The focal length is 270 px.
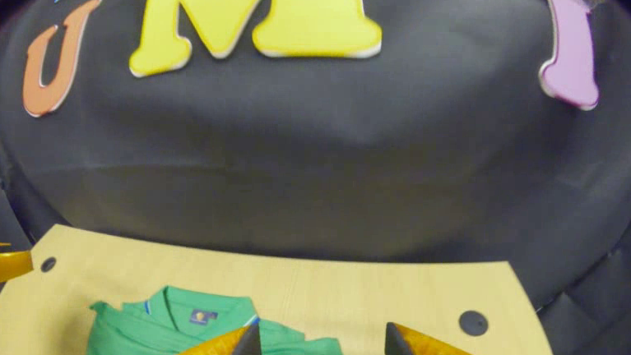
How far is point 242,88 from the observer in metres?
0.31

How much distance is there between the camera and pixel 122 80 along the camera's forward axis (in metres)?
0.30

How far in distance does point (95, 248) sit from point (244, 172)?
413 mm

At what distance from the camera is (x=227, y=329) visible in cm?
28.0

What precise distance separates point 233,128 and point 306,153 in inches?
4.06

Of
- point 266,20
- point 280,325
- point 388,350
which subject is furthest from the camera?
point 280,325

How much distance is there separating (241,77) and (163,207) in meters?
0.27

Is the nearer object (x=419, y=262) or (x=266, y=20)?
(x=266, y=20)

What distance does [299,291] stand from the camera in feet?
1.19

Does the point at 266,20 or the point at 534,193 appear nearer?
the point at 266,20

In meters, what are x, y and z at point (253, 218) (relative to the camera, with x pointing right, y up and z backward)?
(-0.096, -0.072, -0.399)

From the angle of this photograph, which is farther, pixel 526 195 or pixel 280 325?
pixel 526 195

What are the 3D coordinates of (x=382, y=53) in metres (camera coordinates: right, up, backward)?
(0.077, 0.171, -0.278)

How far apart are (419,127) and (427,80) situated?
0.07 metres

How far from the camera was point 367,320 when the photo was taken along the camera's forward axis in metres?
0.31

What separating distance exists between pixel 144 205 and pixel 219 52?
0.31 m

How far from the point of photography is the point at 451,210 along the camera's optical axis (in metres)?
0.36

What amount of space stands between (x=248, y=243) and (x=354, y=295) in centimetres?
20.3

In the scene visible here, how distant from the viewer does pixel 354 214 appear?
383 mm

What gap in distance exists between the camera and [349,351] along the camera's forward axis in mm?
261

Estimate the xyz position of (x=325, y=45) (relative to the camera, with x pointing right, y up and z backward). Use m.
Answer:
(0.011, 0.181, -0.281)

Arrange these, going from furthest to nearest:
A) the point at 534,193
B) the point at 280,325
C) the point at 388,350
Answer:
the point at 534,193, the point at 280,325, the point at 388,350

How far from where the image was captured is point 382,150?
12.97 inches
